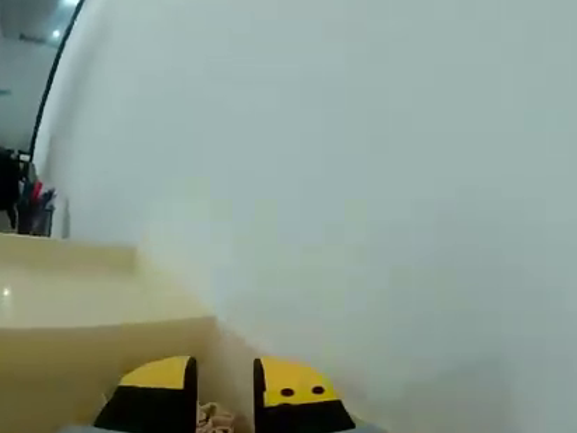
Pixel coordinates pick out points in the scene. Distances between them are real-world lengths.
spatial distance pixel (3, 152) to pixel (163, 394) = 56.0 in
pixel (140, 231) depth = 9.8 in
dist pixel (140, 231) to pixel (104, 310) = 5.1 in
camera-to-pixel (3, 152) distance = 31.8 in
